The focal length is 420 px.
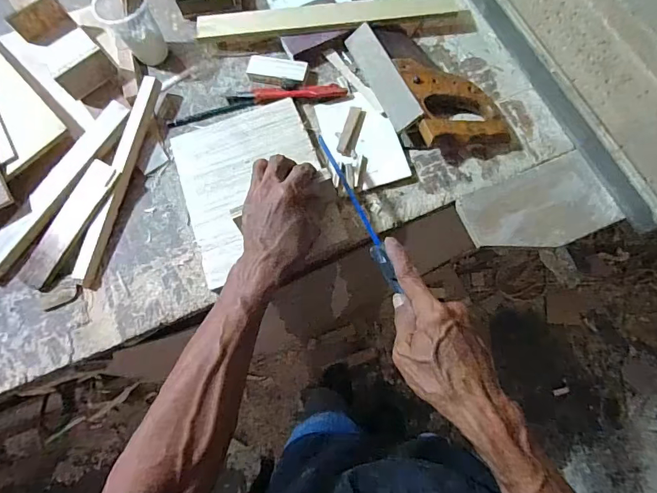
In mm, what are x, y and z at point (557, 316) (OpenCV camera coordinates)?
(701, 208, 1295)

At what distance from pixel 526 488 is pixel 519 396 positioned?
1078 millimetres

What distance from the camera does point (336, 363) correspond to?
129.8 cm

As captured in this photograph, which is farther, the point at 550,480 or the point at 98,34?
the point at 98,34

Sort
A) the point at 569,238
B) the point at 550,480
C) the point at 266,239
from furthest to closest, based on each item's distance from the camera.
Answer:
the point at 569,238, the point at 266,239, the point at 550,480

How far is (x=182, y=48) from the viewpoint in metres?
0.619

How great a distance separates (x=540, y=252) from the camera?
1.313 meters

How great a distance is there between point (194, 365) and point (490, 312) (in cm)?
113.3

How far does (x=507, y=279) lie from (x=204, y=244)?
3.524 feet

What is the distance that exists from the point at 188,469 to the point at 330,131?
0.401 metres

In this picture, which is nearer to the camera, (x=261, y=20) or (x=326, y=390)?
(x=261, y=20)

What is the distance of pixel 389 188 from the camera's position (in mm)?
529

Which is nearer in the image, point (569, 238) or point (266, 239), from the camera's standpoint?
point (266, 239)

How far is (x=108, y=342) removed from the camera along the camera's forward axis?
516mm

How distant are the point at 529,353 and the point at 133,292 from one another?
3.778 ft

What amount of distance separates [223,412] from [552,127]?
0.507 m

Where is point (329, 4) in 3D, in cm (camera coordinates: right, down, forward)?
(0.1, -35.2, 57.9)

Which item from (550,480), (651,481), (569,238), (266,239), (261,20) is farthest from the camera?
(651,481)

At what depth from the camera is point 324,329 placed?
1.300m

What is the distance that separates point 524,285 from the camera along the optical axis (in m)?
1.310

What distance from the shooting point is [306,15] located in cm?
58.1

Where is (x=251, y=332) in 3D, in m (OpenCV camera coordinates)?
(-0.069, 0.077, 0.393)

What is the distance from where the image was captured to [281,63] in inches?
22.55
